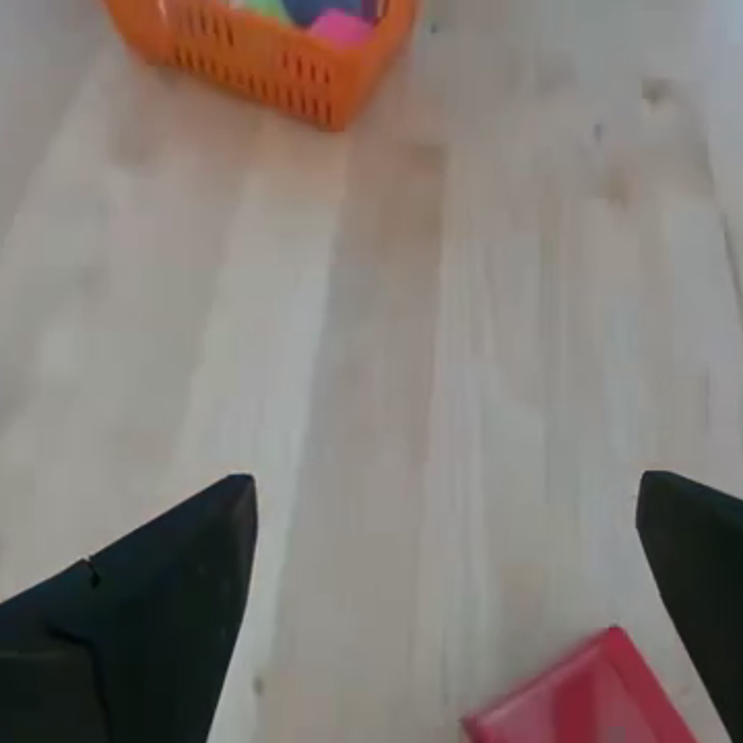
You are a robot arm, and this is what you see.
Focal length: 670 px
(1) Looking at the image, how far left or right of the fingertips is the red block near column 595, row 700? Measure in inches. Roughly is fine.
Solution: Centering the tool tip on the red block near column 595, row 700 calls for a sideways translation of 2 in right.
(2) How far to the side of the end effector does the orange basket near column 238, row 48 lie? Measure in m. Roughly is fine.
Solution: Measured left/right from the fingertips, the orange basket near column 238, row 48 sits 0.08 m left.
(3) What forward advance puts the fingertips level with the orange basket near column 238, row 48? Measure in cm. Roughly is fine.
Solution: Only counting the approach direction, the orange basket near column 238, row 48 is forward of the fingertip plane by 25 cm.
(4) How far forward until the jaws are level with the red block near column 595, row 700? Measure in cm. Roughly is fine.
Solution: Along the gripper's pointing direction, the red block near column 595, row 700 lies ahead of the fingertips by 6 cm.
